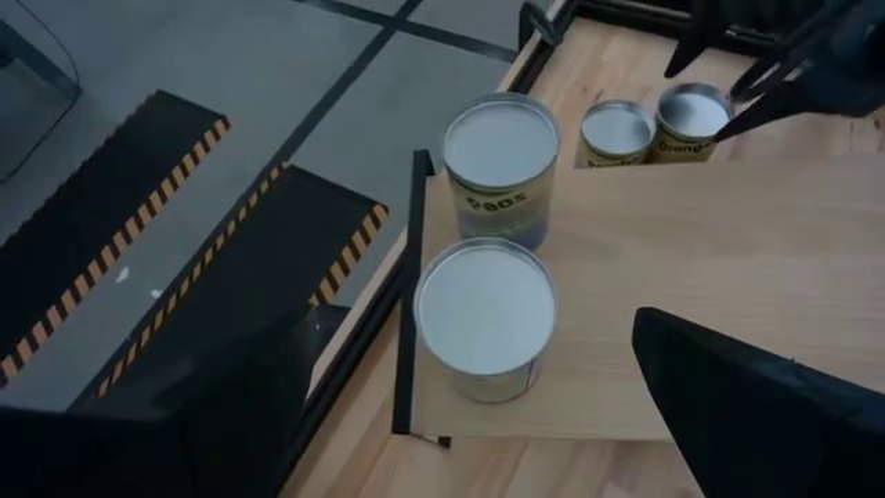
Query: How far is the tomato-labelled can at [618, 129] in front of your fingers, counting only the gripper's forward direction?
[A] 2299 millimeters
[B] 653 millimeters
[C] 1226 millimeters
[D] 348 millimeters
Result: [D]
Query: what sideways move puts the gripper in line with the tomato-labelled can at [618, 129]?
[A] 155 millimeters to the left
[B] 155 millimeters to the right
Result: [B]
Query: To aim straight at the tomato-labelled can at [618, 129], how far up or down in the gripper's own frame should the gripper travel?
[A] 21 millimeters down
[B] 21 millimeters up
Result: [B]
